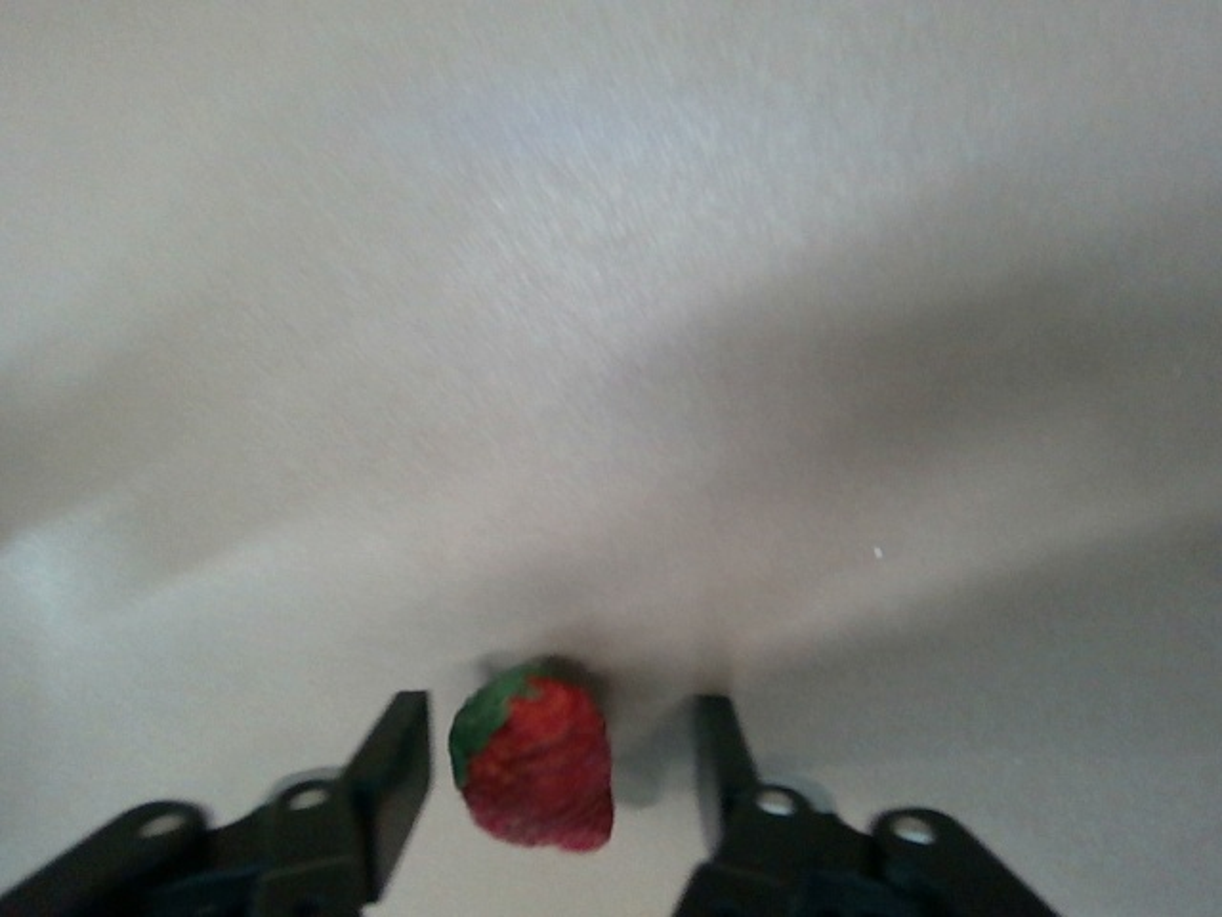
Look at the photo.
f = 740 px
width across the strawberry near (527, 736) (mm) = 32
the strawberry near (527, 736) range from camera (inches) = 5.7
